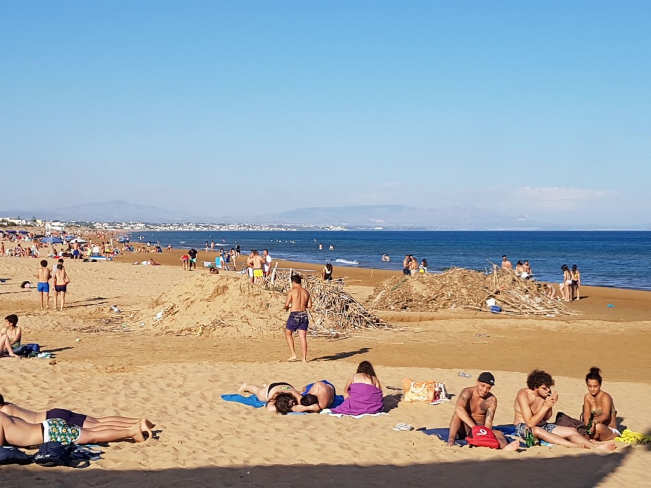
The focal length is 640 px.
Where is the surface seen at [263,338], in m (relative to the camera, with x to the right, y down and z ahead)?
(-1.53, 2.32, 15.82)

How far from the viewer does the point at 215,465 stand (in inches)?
257

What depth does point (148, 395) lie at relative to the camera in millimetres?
9398

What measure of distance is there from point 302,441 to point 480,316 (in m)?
13.6

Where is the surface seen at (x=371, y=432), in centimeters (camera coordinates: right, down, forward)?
(59, 239, 813)

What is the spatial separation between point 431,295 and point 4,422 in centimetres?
1666

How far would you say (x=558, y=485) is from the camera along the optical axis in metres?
6.42

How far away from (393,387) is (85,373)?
5.15 metres

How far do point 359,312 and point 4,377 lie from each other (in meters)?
9.60

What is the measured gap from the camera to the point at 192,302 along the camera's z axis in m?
16.9

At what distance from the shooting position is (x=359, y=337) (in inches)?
645

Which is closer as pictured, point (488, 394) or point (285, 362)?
point (488, 394)

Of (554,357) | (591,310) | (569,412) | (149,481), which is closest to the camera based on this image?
(149,481)

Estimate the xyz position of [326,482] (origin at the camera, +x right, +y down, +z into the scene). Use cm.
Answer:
(1, 229, 617)

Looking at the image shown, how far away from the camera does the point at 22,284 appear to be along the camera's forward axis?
2569 cm

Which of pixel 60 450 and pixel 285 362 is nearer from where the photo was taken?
pixel 60 450

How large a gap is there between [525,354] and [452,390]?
179 inches

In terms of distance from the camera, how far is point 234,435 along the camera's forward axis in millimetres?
7648

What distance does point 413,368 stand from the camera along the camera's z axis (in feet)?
41.8

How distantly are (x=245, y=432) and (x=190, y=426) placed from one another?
27.4 inches

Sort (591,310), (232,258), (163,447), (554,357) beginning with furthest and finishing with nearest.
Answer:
(232,258)
(591,310)
(554,357)
(163,447)

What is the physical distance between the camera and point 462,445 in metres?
7.58
